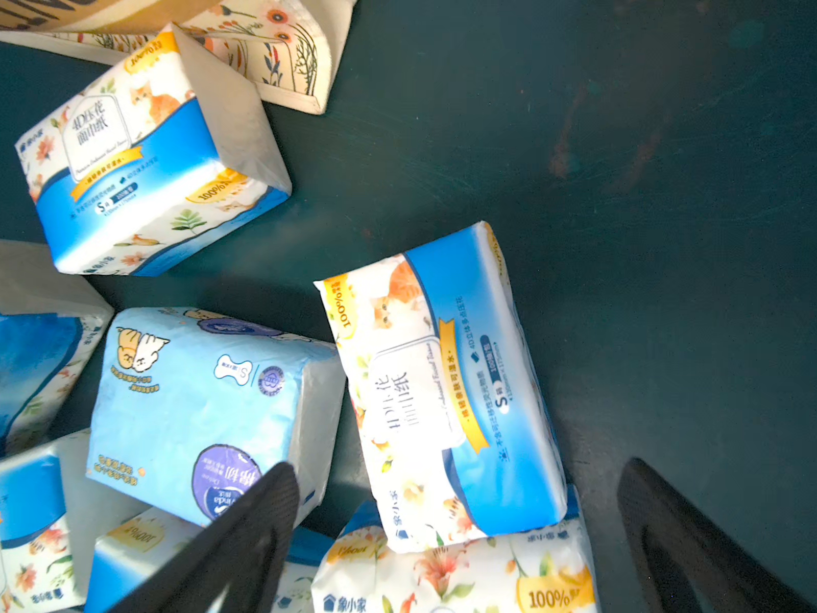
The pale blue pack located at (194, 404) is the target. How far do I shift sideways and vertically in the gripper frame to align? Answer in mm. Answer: 146 millimetres to the left and 52 millimetres down
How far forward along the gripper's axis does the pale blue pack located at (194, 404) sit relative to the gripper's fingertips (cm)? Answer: 8.2 centimetres
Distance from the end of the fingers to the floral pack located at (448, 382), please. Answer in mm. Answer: 60 millimetres
